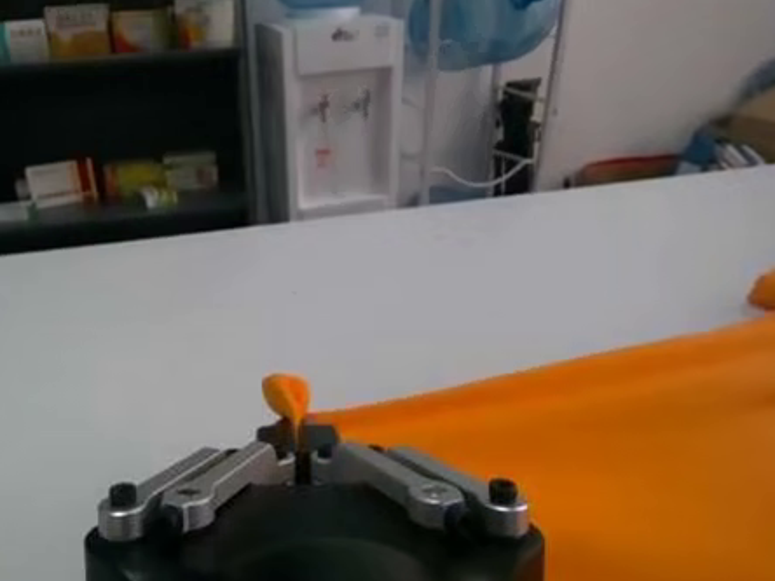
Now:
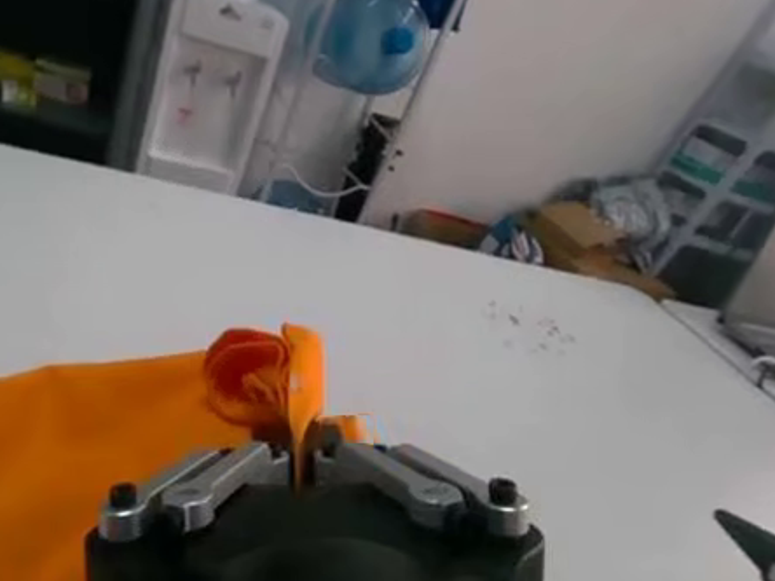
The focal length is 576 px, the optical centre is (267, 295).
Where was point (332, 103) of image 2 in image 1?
[457, 91]
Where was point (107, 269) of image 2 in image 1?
[477, 325]
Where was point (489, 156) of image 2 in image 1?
[648, 78]
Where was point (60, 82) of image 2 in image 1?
[190, 172]
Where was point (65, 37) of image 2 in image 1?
[182, 128]
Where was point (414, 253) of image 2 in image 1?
[773, 184]
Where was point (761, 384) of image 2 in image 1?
out of view
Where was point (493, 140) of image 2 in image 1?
[647, 59]
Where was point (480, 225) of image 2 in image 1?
[664, 157]
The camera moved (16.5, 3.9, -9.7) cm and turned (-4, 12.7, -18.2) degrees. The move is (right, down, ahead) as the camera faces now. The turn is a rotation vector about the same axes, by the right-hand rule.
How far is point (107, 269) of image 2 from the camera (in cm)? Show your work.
Same point in image 1: (477, 325)
Lens distortion: small
With the camera's turn undone = (477, 325) rotated by (4, -12.7, 18.2) degrees = (330, 326)
Shift in x = 330 - 107 = 223 px
Pixels from centre = 330 - 267 = 63 px
Depth = (focal length * move right - pixels from centre * move ahead) / shift = (576 * 16.5 - 63 * (-9.7)) / 223 = (9504 - (-611.1)) / 223 = 10115.1 / 223 = 45.4 cm
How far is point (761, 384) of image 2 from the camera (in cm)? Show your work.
Same point in image 1: out of view, so can't triangulate
Depth ~ 68.8 cm
